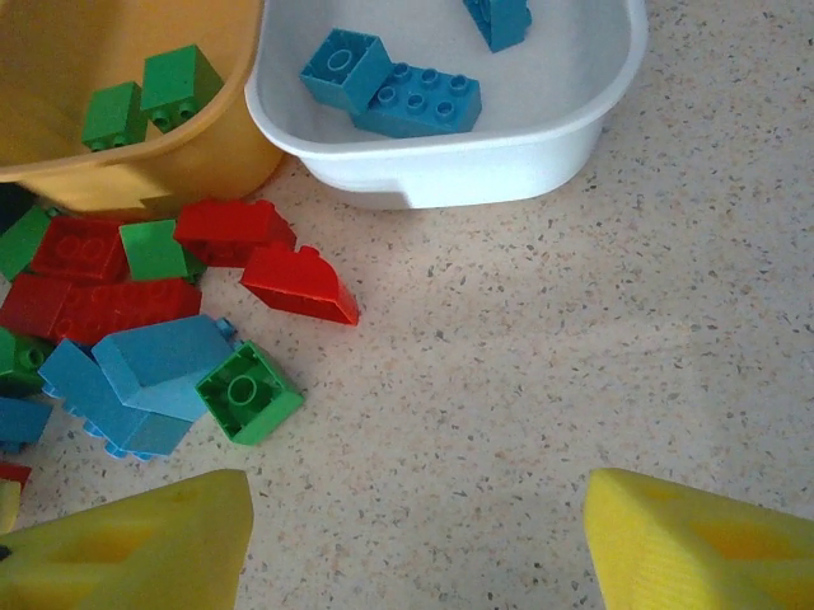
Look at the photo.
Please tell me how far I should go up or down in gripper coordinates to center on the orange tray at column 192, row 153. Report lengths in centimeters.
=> It's 3.8 cm up in the gripper's frame.
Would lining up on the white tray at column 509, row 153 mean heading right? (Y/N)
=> Y
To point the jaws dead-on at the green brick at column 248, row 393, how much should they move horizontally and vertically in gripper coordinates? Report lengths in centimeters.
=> It's 7.3 cm to the left and 5.8 cm down.
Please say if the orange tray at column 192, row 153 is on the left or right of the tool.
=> Should be left.
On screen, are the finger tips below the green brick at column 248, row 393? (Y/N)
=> Y.
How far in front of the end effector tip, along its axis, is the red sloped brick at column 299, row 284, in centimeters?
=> 12.7 cm forward.
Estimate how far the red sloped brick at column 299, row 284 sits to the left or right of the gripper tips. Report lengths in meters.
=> 0.049 m to the left, approximately.
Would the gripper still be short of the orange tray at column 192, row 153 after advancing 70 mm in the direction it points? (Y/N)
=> Y
